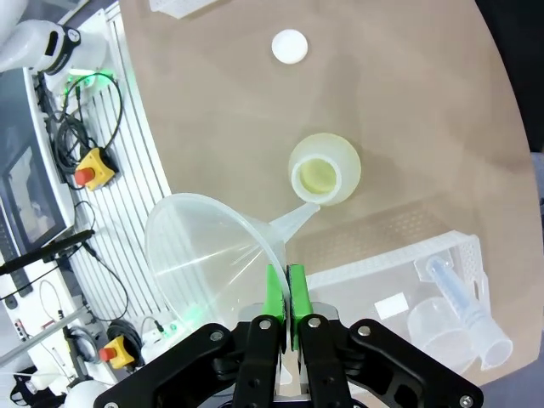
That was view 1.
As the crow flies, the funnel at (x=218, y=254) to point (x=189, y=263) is two centimetres.
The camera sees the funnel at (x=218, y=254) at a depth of eighteen centimetres.
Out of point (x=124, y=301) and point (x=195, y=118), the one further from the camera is point (x=124, y=301).
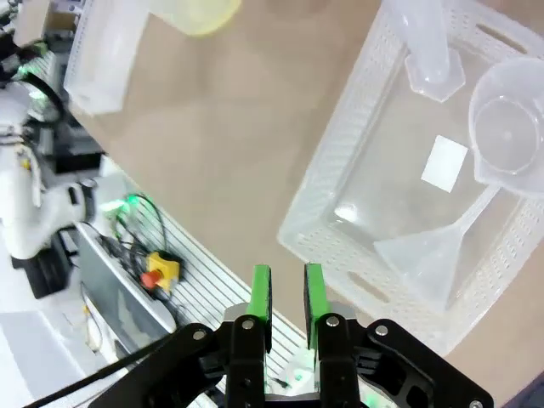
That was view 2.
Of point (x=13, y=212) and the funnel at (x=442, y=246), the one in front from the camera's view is the funnel at (x=442, y=246).
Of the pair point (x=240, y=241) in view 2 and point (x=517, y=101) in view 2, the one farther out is point (x=240, y=241) in view 2.
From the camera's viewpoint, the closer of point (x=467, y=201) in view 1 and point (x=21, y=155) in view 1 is point (x=467, y=201) in view 1.
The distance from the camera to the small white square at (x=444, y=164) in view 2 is twenty-nine centimetres.
